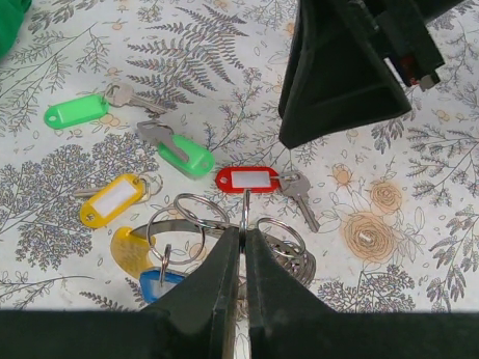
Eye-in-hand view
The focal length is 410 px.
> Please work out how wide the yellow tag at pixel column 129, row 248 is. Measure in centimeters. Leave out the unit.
3.3
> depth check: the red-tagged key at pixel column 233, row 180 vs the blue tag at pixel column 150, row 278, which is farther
red-tagged key
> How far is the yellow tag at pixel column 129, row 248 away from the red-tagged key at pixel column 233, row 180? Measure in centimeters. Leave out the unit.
9.0
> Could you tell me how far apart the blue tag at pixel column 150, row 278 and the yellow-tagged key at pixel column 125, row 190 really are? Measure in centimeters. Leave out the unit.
6.8
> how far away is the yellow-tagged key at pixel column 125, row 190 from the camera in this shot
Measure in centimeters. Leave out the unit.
28.2
